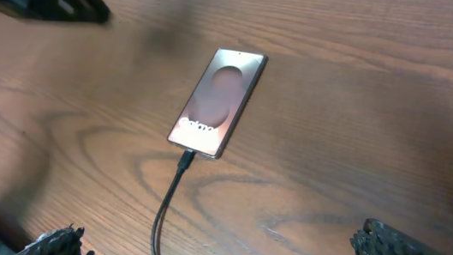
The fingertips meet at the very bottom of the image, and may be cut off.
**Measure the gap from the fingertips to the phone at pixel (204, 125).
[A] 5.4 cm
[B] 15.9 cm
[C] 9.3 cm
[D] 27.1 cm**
D

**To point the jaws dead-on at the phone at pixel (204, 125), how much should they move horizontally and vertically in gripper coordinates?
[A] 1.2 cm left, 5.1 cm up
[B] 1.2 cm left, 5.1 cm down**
B

